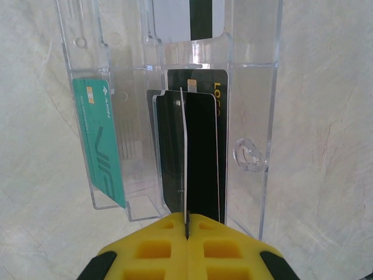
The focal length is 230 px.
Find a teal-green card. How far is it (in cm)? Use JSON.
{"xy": [100, 140], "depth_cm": 15.8}
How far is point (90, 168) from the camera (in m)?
0.184
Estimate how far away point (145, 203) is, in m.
0.214
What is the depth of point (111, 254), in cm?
6.2
